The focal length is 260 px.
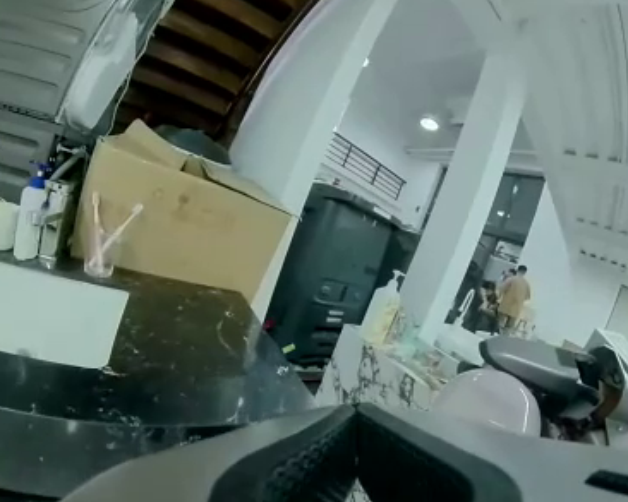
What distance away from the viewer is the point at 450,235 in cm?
127.7

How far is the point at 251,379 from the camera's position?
374 mm

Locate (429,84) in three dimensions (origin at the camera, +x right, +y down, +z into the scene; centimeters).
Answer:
(234.4, -364.7, 481.6)

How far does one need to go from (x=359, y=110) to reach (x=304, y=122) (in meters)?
6.17

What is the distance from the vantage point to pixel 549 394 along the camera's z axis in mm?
130

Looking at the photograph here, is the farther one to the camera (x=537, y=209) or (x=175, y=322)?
(x=537, y=209)

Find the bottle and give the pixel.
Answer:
[30,223]

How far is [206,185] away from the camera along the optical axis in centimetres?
62.9

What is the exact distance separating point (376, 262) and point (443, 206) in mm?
507

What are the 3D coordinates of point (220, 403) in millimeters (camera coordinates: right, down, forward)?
(-127, 194, 298)

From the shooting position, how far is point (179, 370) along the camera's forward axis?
33.2cm

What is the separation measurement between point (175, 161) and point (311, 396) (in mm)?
1035

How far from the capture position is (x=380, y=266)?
1.48 m

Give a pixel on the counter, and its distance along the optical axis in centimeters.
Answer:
(174,346), 38.6 centimeters

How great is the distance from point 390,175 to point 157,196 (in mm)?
7343

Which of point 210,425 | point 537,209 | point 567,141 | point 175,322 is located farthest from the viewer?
point 537,209

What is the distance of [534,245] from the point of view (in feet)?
14.90

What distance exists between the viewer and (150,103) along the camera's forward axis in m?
2.02

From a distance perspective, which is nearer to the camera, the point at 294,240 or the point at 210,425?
the point at 210,425
